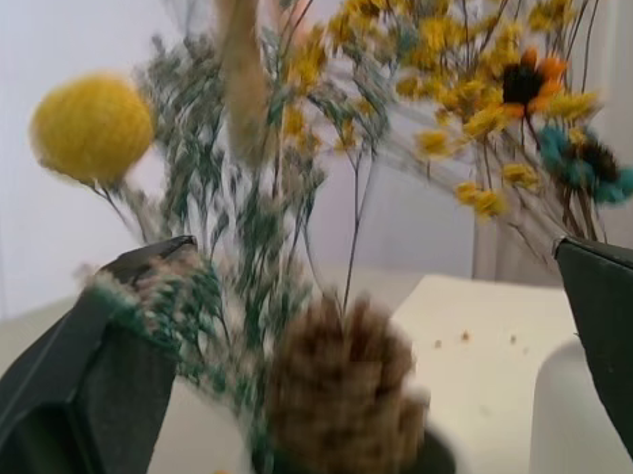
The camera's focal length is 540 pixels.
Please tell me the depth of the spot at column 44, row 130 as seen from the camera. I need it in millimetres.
Approx. 126 millimetres
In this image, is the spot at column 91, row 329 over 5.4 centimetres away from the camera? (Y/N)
Y
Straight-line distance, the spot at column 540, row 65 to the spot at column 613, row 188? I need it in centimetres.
Approx. 5.5 centimetres
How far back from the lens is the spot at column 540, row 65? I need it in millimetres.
Approx. 190 millimetres
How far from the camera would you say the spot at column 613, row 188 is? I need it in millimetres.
Approx. 200 millimetres
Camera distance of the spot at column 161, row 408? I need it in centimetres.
Approx. 8.6 centimetres
